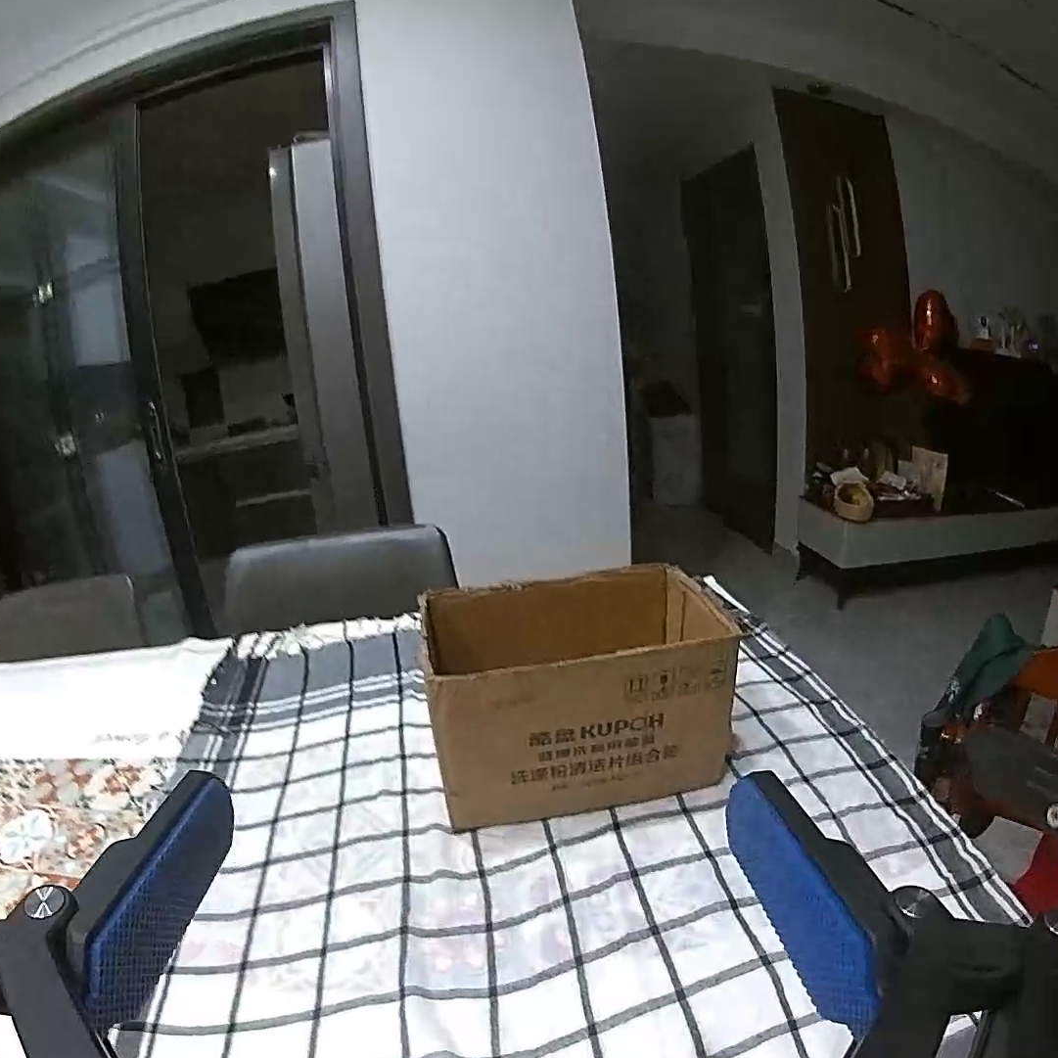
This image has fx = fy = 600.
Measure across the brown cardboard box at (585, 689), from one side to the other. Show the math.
Actual span ≈ 20.4 cm
Opposite edges: (571, 577), (601, 807)
Span in the image = √((601 − 571)² + (807 − 577)²) = 232 px
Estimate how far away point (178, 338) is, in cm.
320.8
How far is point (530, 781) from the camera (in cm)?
44.6
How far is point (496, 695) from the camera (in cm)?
40.7
